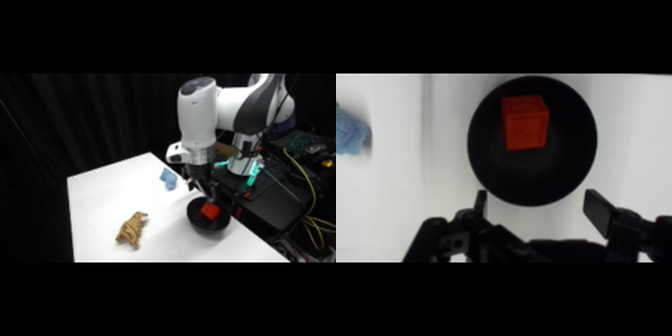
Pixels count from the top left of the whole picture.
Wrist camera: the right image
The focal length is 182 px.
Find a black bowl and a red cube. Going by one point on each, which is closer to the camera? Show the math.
Black bowl: at (488, 168), depth ≈ 27.6 cm
Red cube: at (525, 122), depth ≈ 22.8 cm
Compare the depths: 22.8 < 27.6
Closer to the camera: red cube
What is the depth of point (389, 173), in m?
0.303
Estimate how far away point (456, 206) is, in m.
0.317
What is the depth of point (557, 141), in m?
0.297
